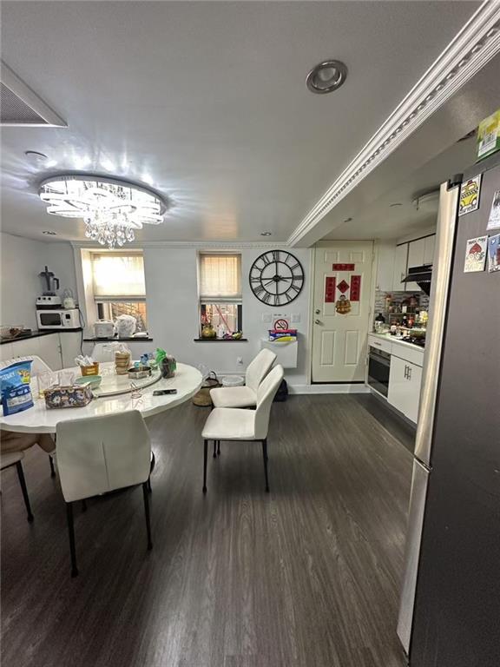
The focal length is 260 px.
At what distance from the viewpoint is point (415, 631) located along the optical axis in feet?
3.22

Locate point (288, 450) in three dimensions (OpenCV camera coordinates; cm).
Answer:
(37, 113, 247)

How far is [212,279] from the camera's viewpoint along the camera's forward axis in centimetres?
405

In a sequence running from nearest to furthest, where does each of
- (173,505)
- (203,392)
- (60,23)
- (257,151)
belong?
1. (60,23)
2. (257,151)
3. (173,505)
4. (203,392)

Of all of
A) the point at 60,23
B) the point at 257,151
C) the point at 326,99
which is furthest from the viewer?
the point at 257,151

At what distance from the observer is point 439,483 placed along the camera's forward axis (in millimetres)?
864

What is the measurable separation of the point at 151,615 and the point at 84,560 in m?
0.52

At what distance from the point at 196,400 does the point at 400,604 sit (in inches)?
108

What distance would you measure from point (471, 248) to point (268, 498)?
191 cm

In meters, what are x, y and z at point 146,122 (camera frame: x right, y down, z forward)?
(-0.46, -0.94, 1.14)

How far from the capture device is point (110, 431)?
130 centimetres

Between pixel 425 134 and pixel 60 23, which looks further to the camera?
pixel 425 134

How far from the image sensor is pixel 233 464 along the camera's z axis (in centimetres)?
228

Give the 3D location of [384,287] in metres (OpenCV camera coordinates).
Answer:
(1.97, -0.67, 3.74)

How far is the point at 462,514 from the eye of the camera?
30.5 inches

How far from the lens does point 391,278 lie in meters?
3.67

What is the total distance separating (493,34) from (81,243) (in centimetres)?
441

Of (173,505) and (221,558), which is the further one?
(173,505)

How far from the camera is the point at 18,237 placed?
3424 millimetres

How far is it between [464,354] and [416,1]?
38.0 inches

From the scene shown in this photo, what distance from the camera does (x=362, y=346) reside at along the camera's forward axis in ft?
12.9

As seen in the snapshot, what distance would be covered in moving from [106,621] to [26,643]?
0.30 m
